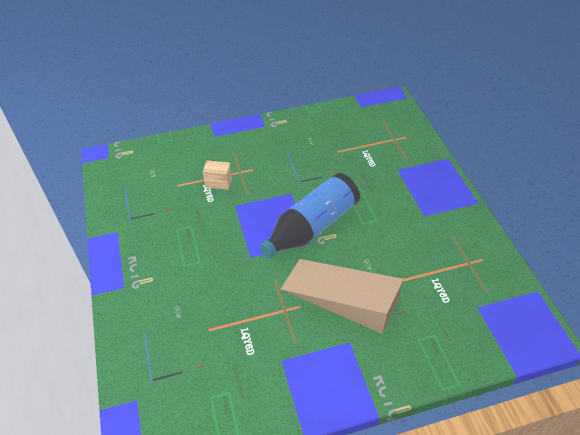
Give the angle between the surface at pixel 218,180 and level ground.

90°

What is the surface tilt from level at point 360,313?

90°

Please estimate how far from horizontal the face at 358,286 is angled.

19°

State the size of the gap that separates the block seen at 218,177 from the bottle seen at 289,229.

14.9 cm

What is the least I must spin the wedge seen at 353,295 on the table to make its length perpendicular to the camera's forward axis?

28°

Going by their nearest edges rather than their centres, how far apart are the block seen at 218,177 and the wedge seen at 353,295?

21.9 cm

